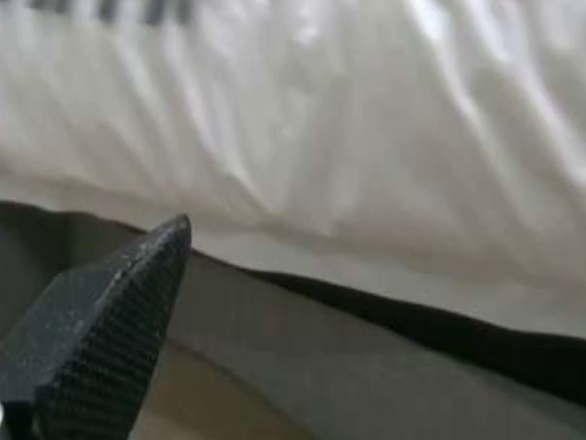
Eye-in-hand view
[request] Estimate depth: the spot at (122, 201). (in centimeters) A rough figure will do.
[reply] Estimated at 57 cm.
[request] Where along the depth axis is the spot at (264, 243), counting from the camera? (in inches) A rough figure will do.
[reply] The spot at (264, 243) sits about 19 in away.
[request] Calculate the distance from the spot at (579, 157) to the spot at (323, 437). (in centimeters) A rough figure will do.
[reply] That's roughly 44 cm.
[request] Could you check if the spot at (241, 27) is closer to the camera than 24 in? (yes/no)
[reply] Yes
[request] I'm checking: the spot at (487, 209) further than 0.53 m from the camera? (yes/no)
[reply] No
